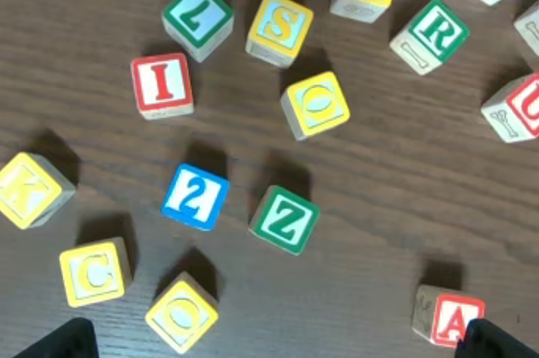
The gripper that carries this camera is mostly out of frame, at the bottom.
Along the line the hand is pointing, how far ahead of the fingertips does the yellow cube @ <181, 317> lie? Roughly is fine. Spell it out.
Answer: One hundred forty-two millimetres
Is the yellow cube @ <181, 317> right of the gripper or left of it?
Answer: Left
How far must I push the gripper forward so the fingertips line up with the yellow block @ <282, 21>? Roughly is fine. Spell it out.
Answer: Two hundred twenty-five millimetres
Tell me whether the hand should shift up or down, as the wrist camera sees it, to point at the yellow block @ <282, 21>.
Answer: Up
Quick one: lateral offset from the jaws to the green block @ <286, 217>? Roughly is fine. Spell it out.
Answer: Seven millimetres right
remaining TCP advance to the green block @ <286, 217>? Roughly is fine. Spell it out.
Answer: One hundred seventy-three millimetres
